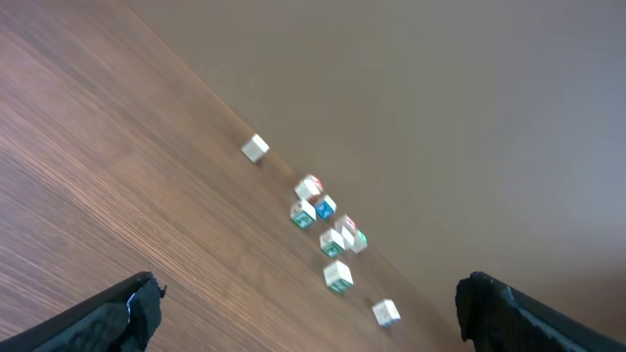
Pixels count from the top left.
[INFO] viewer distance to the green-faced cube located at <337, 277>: 0.467m
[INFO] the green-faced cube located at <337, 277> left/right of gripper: right
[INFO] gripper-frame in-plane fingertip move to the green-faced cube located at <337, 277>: right: 0.035m and down: 0.266m
